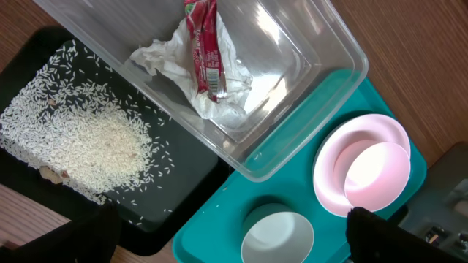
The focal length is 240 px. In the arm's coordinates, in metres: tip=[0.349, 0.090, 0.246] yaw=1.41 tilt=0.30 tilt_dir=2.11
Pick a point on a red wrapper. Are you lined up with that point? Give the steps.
Red wrapper: pixel (208, 50)
Going straight down, the gripper lands at: (194, 115)
Gap right in the picture ≈ 0.019 m
Gap up in the picture ≈ 0.077 m
Picture right, in the arm's axes = (cos(yaw), sin(yaw)) = (cos(1.41), sin(1.41)) = (0.160, 0.987)
Picture up, in the arm's axes = (-sin(yaw), cos(yaw)) = (-0.987, 0.160)
Move = gap right × picture right + gap up × picture up = 0.019 × (0.160, 0.987) + 0.077 × (-0.987, 0.160) = (-0.073, 0.031) m
Target = tip + move = (0.349, 0.090) + (-0.073, 0.031) = (0.276, 0.121) m
Distance to move = √((-0.073)² + 0.031²) = 0.079 m
Lined up (within 0.02 m)? 0.079 ≥ 0.02, so no
